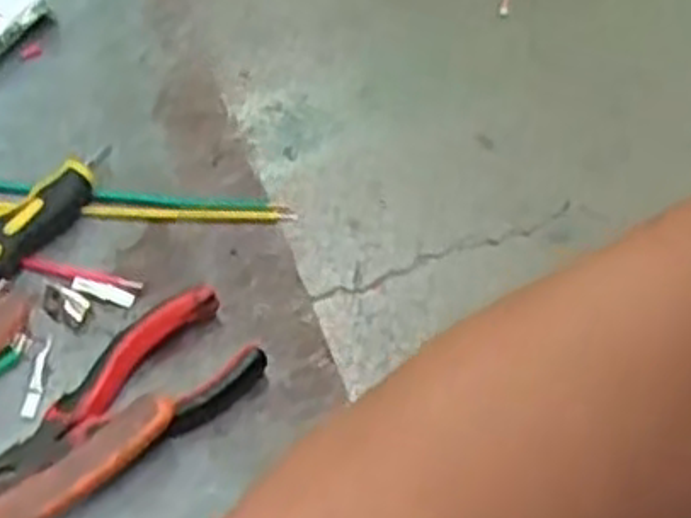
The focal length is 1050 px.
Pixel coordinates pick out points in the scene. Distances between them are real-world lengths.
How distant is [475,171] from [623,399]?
3.333ft

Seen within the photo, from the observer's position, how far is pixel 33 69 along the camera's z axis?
0.579 metres

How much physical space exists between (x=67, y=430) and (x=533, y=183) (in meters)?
0.918

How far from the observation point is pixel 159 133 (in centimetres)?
55.7

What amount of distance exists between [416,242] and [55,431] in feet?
2.875

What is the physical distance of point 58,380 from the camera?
0.472 metres

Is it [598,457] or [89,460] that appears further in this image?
[89,460]

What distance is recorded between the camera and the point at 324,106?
4.647 ft

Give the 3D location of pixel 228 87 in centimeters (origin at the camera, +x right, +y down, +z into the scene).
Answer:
(-16.2, -23.9, 145.7)

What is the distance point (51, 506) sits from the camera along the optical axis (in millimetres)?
419

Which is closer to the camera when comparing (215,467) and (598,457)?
(598,457)

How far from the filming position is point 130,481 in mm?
451

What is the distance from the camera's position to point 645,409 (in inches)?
11.06

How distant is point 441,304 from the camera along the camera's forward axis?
1237 millimetres

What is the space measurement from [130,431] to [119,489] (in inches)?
1.26

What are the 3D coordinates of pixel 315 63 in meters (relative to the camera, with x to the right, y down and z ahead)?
(-0.041, -0.265, 1.415)

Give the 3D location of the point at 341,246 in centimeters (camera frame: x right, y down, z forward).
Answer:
(-0.5, -1.6, 131.5)

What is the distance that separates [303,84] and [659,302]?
1.175 meters

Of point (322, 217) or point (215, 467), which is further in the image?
point (322, 217)

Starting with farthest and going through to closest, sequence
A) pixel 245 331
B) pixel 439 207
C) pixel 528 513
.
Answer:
1. pixel 439 207
2. pixel 245 331
3. pixel 528 513

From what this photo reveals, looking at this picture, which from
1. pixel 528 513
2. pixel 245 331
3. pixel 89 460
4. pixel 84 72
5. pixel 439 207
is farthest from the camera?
pixel 439 207

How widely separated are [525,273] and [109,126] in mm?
808

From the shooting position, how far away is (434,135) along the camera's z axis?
51.47 inches
